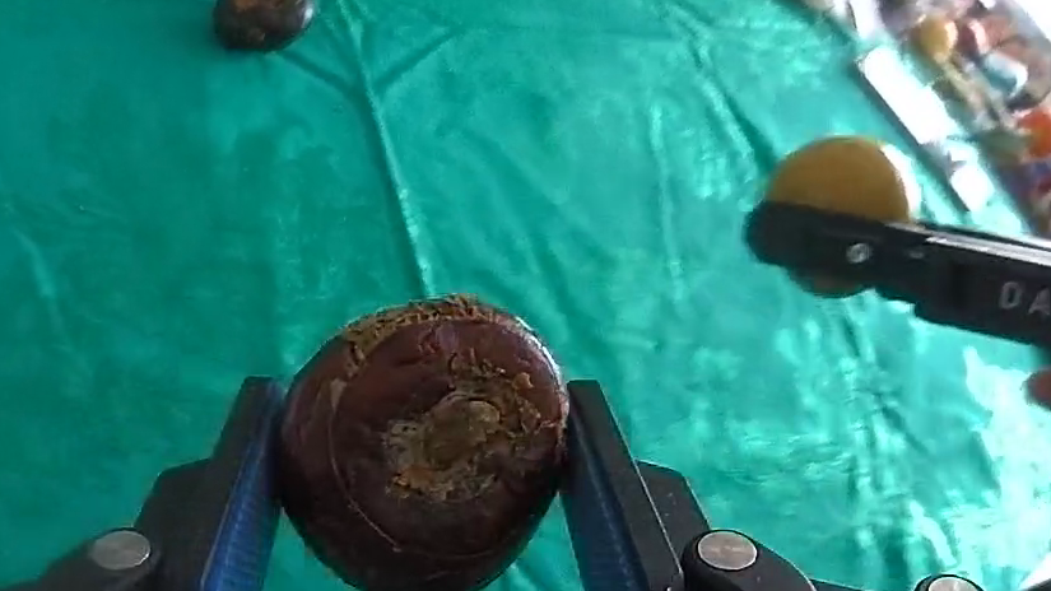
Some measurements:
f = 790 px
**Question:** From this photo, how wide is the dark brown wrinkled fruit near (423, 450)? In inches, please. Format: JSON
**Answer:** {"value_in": 1.5}

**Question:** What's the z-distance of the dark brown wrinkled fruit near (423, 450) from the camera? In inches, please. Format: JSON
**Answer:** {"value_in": 3.9}

